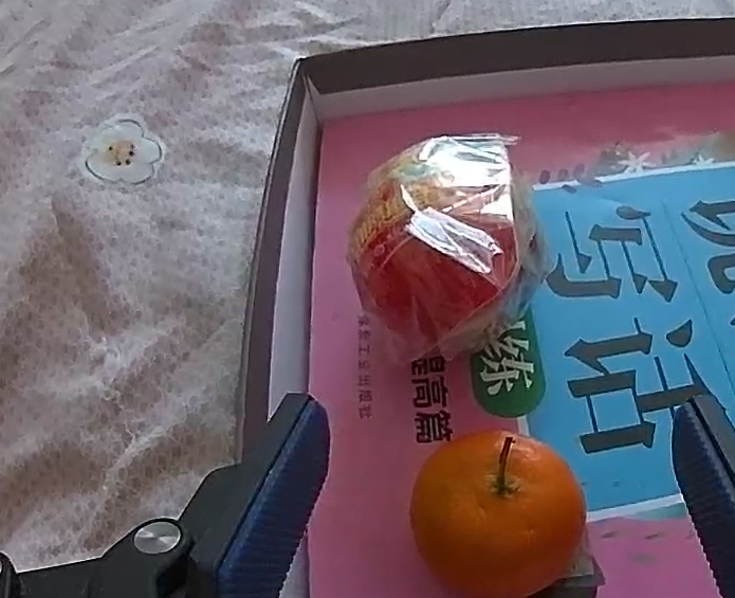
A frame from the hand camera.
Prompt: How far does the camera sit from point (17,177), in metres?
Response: 0.247 m

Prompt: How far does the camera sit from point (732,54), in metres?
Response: 0.219 m

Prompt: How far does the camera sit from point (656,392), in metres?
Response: 0.162 m

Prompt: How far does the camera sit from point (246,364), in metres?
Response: 0.159 m

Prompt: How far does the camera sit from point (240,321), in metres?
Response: 0.201 m

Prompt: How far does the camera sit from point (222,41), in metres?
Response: 0.286 m

